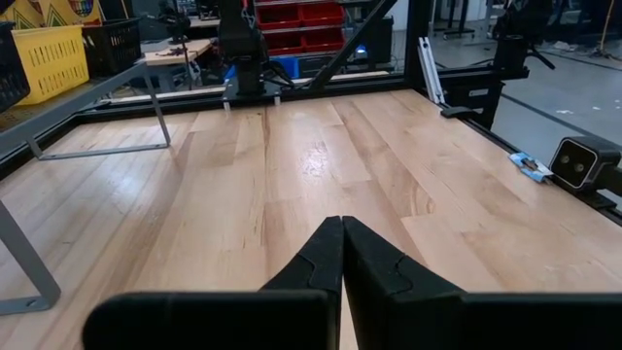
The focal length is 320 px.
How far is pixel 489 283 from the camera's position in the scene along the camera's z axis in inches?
9.74

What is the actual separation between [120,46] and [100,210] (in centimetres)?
20.2

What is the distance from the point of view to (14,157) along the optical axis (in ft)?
1.62

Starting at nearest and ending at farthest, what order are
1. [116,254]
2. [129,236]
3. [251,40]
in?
[116,254] < [129,236] < [251,40]

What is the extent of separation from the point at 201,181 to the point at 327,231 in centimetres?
35.9

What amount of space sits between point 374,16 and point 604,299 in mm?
700

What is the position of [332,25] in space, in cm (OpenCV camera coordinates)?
(22.3, -175.6, 361.9)

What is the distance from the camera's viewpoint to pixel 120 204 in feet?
1.25

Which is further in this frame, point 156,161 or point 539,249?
point 156,161

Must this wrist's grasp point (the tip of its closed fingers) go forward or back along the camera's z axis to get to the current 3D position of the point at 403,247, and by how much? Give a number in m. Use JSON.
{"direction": "forward", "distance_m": 0.179}

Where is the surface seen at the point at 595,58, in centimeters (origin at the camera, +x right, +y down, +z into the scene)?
(348.2, -147.1, 385.2)

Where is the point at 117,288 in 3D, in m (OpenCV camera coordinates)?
(-0.170, 0.095, 0.269)

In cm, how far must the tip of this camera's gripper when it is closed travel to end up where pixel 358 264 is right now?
3.0

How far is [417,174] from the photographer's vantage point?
397 mm

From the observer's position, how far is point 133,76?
0.42m

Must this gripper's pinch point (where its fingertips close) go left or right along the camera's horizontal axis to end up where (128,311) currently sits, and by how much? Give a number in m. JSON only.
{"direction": "left", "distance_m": 0.030}

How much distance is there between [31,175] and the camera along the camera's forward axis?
468 mm

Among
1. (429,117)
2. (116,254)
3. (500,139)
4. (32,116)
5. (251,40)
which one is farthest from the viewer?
(251,40)

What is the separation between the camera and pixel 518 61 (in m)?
0.72

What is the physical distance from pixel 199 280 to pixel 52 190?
309 mm

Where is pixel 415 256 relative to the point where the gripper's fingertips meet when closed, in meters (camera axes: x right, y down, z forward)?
(0.080, 0.050, 0.169)

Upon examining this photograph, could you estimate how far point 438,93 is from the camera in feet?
2.06

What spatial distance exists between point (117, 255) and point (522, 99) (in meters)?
3.44

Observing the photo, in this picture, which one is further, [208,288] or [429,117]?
[429,117]

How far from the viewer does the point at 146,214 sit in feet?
1.18

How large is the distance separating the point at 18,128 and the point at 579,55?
5.46 m
